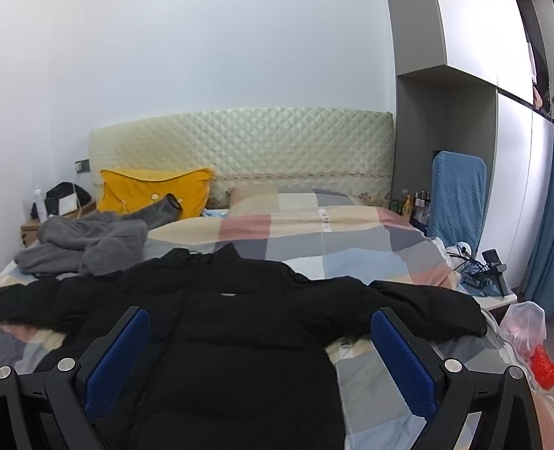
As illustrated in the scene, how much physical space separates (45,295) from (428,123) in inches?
72.46

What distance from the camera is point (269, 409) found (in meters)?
0.31

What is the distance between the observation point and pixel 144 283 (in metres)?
0.59

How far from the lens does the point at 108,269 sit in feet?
2.10

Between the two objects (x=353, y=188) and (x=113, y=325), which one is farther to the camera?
(x=353, y=188)

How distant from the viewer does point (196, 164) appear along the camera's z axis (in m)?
1.28

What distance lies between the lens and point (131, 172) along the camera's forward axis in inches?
47.60

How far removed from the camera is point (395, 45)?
3.522 feet

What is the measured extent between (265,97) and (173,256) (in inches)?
38.74

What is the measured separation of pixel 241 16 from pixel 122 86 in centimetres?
79.9

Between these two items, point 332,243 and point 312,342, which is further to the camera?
point 332,243

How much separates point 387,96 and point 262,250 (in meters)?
1.15

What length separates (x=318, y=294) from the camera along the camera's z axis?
54.7 centimetres

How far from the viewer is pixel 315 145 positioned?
1280 millimetres

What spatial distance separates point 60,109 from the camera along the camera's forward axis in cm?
119.8

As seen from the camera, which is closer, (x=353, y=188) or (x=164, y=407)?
(x=164, y=407)

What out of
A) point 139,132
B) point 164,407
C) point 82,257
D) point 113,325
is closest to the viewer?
point 164,407

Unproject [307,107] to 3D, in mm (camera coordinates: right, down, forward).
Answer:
(160, -594, 1229)

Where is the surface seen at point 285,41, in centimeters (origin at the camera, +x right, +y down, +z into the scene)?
(6.2, -99.2, 117.3)

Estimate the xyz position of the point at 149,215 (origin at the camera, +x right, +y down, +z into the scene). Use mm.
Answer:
(-553, -44, 1050)

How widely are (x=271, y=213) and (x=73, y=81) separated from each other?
62.70 inches

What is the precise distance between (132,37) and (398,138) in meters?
1.67

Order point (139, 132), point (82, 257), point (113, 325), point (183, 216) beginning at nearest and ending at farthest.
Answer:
1. point (113, 325)
2. point (82, 257)
3. point (183, 216)
4. point (139, 132)
